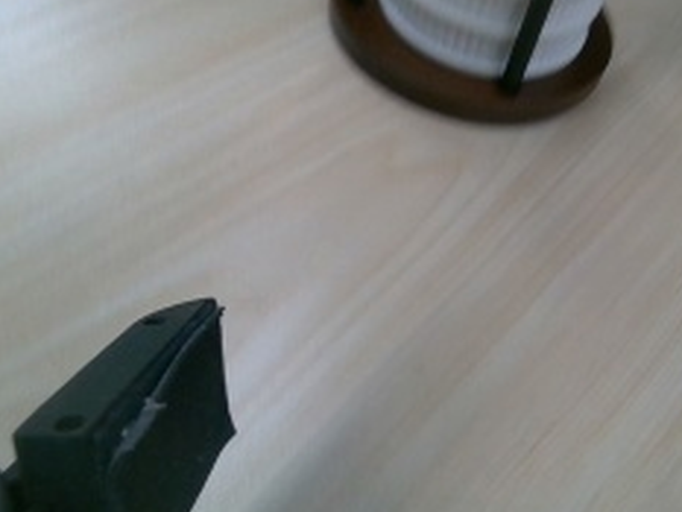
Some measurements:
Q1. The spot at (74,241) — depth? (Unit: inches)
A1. 6.8

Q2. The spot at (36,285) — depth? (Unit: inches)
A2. 6.5

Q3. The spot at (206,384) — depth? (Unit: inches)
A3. 3.6

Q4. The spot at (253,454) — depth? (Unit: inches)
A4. 5.8

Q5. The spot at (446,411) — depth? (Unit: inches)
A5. 6.2

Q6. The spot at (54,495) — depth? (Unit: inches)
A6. 2.6

